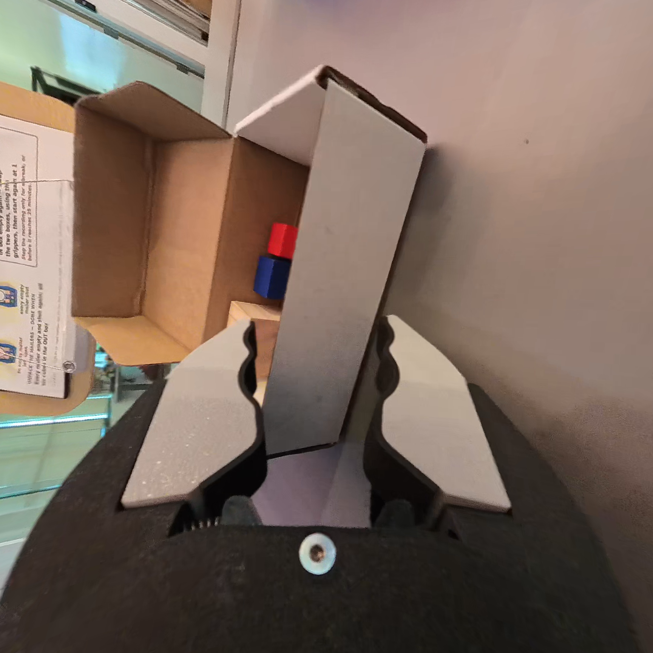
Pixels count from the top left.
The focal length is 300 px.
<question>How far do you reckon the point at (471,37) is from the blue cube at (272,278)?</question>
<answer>Around 14.1 centimetres.</answer>
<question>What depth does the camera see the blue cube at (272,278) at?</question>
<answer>Around 19.6 centimetres.</answer>
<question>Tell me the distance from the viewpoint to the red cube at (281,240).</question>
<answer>Around 19.8 centimetres.</answer>
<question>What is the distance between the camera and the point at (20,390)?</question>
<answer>Around 33.7 centimetres.</answer>
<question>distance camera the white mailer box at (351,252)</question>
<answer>Around 12.9 centimetres.</answer>
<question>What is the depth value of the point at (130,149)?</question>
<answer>Around 23.2 centimetres.</answer>
